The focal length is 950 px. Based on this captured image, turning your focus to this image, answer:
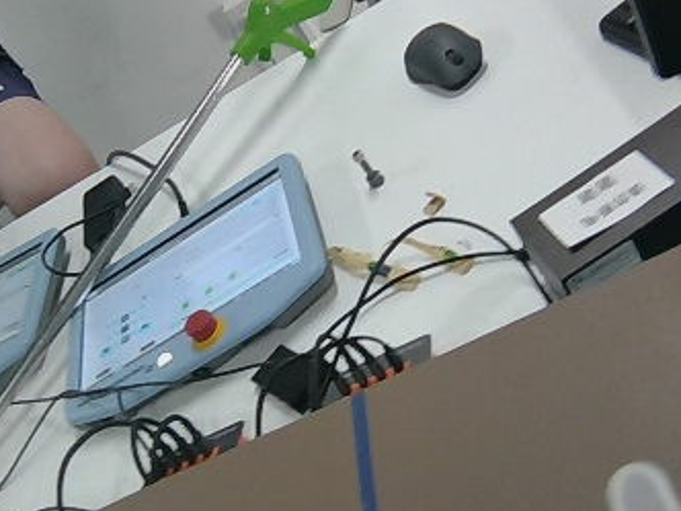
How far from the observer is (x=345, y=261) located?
2.832ft

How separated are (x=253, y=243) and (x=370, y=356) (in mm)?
262

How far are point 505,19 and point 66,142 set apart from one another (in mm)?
728

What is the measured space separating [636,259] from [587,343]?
0.410 ft

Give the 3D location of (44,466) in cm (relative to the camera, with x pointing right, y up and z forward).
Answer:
(-29.1, -20.7, 91.3)

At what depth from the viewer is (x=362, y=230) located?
898mm

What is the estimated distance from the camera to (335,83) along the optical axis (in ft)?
3.641

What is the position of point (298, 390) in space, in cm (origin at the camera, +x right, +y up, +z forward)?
(-3.5, -11.1, 77.6)

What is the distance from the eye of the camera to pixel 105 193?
1.192 meters

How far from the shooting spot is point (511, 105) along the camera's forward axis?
0.904m

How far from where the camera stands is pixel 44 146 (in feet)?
4.639

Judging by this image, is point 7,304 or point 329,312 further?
point 7,304

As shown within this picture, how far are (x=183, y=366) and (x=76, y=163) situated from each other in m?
0.658

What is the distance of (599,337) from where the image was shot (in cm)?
54.1

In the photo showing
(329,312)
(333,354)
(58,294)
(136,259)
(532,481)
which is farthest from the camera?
(58,294)

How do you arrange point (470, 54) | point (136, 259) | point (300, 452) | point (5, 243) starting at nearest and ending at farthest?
1. point (300, 452)
2. point (470, 54)
3. point (136, 259)
4. point (5, 243)

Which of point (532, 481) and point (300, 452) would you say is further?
point (300, 452)

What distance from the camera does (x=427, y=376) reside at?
0.588 metres

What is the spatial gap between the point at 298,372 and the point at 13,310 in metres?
0.474

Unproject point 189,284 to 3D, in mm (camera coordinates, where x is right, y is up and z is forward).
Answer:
(-150, -29, 937)

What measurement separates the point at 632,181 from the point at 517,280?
0.425 feet

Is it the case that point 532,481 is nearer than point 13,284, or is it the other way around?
point 532,481

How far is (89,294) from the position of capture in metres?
1.029
